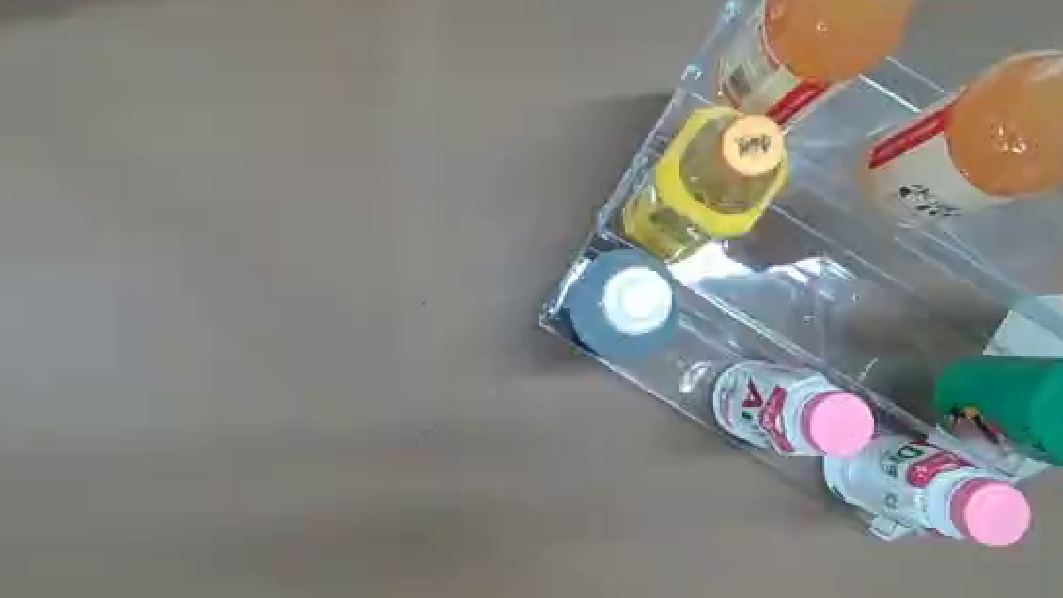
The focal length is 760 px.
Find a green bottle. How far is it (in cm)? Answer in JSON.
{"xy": [1052, 406], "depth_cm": 43.1}
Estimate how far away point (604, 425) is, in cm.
65.6
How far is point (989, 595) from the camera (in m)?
0.647
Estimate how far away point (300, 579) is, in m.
0.670
